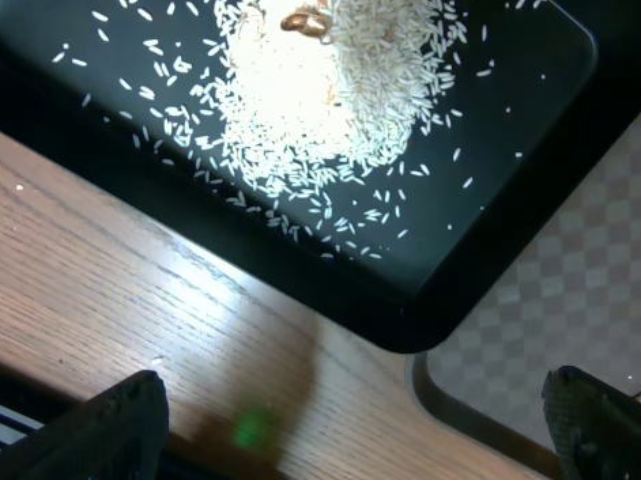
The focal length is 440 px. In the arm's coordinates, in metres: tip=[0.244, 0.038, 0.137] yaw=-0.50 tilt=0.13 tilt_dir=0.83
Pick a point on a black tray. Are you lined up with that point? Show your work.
Black tray: pixel (581, 49)
Where the gripper would land: (343, 209)
Gap right in the image ≈ 0.111 m
Gap up in the image ≈ 0.080 m
Image right, in the arm's axes = (cos(yaw), sin(yaw)) = (cos(-0.50), sin(-0.50)) = (0.878, -0.479)
Image up, in the arm's axes = (-sin(yaw), cos(yaw)) = (0.479, 0.878)
Move = gap right × image right + gap up × image up = 0.111 × (0.878, -0.479) + 0.080 × (0.479, 0.878) = (0.136, 0.017) m
Goal = tip + move = (0.244, 0.038) + (0.136, 0.017) = (0.380, 0.055) m
Distance to move = √(0.136² + 0.017²) = 0.137 m
Lined up (within 0.02 m)? 0.137 ≥ 0.02, so no
